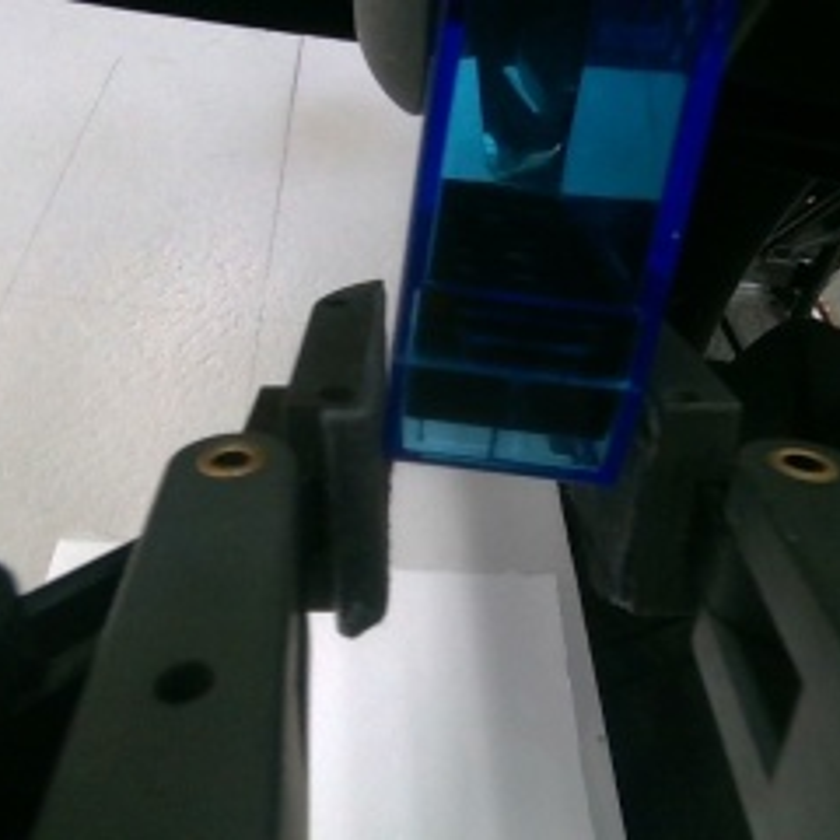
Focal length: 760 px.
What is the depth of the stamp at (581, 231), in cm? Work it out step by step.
Real size ≈ 2.8 cm
Opposite edges: (414, 210), (681, 245)
Apparent size = √((681 - 414)² + (245 - 210)²) = 269 px
Depth = focal length × real size / apparent size = 760 × 2.8 / 269 = 7.9 cm
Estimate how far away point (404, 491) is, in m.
0.252
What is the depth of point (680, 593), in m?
0.092
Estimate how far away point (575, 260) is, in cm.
7.9
